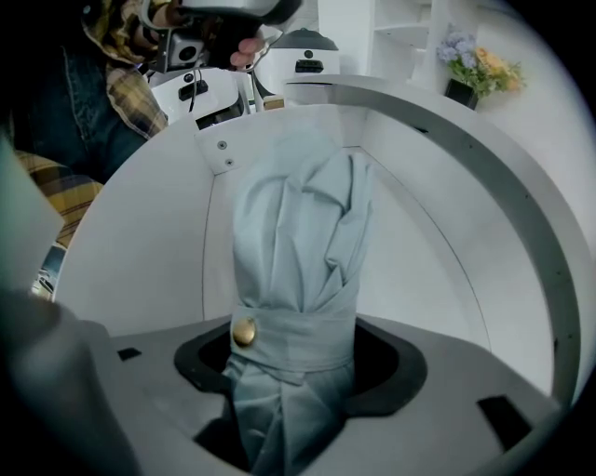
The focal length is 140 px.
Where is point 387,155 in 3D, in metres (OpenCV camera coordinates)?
(0.147, -0.145, 0.188)

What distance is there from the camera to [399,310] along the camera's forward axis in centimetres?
10.6

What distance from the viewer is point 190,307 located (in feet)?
0.34

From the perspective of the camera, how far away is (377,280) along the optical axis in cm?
12.2

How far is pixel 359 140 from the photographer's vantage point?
0.23 metres

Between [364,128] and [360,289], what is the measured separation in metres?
0.28

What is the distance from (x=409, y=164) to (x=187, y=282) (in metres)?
0.31

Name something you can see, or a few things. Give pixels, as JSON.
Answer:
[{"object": "flat strap", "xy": [298, 339]}, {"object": "small brass-coloured stud", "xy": [244, 332]}]

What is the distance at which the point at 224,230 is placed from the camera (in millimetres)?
159

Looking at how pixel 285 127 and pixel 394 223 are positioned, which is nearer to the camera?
pixel 394 223

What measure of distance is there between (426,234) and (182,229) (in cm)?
27.4

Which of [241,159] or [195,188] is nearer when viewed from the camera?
[195,188]

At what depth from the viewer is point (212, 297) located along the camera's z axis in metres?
0.12

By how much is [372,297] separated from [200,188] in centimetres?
24.1

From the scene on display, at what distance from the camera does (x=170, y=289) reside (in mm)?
87

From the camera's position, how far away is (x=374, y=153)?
8.39 inches

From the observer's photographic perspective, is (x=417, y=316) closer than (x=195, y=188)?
Yes

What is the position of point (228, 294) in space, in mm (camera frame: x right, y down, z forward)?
(-68, 50, 124)
